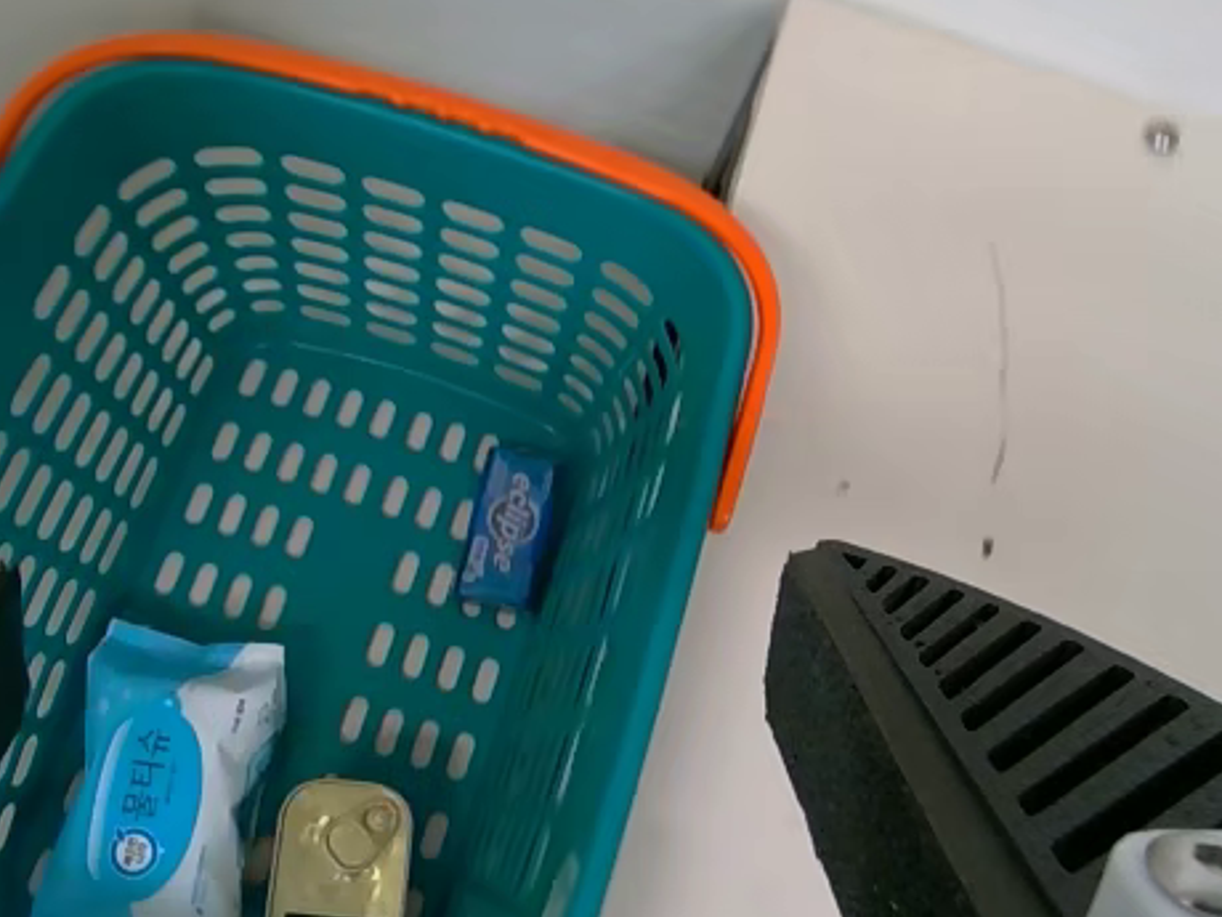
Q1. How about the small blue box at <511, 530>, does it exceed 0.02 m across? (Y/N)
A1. Y

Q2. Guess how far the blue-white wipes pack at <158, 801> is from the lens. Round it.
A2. The depth is 0.43 m.

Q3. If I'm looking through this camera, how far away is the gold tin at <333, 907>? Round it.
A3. Close to 0.43 m.

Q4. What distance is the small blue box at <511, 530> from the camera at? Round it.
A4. It's about 0.50 m away.

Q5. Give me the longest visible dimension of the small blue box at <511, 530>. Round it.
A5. Around 0.08 m long.

